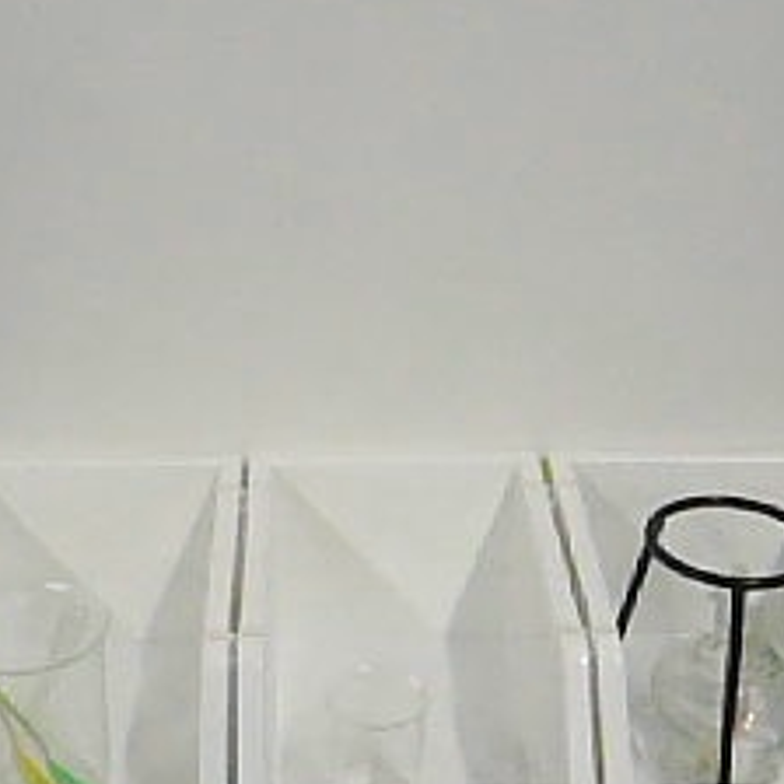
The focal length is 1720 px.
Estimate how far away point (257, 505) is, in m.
0.881
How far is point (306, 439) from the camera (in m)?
0.914
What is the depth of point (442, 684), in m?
0.918
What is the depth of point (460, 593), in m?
0.934
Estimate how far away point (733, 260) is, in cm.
87.4
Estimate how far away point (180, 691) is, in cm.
90.6
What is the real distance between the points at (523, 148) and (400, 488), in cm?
19.0
